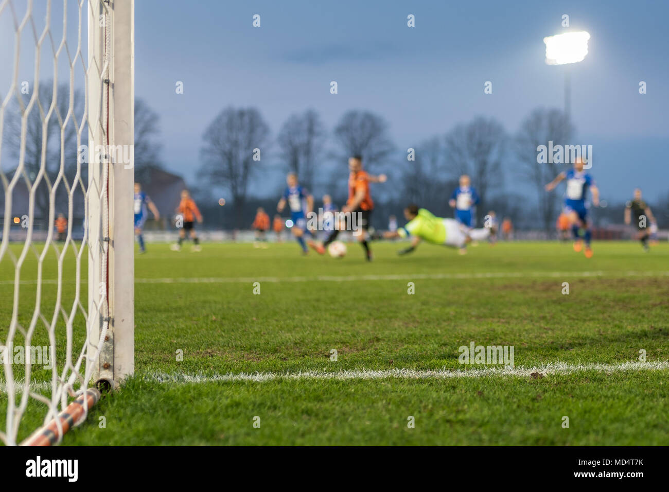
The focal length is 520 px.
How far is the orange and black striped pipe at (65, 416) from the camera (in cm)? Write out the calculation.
Endpoints: (27, 446), (97, 389)
Physical size ≈ 33.8 cm
Apparent size = √((97 − 27)² + (446 − 389)²) = 90 px
Distance = focal length × physical size ÷ apparent size = 520 × 33.8 ÷ 90 = 195.3 cm
